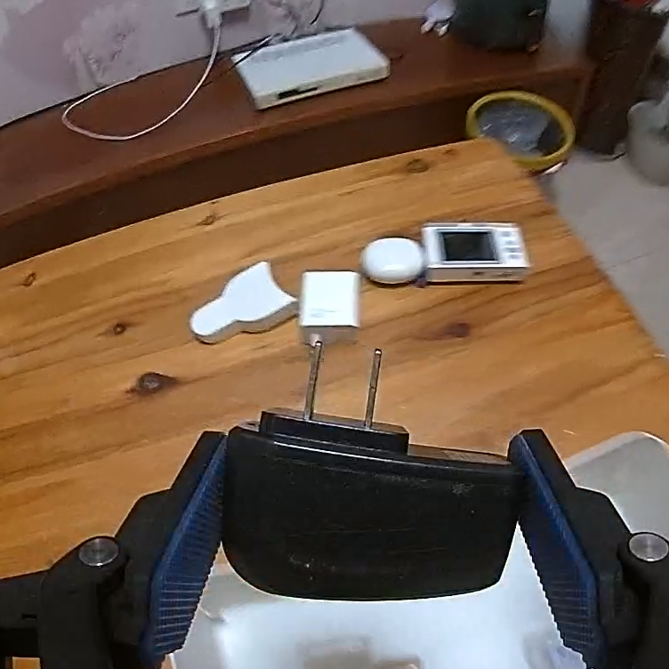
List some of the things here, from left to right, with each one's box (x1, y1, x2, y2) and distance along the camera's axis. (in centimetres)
1. white plastic scraper: [189, 261, 297, 343]; 43.7 cm
2. white router box: [233, 28, 391, 109]; 113.6 cm
3. white cube charger: [298, 271, 359, 345]; 43.0 cm

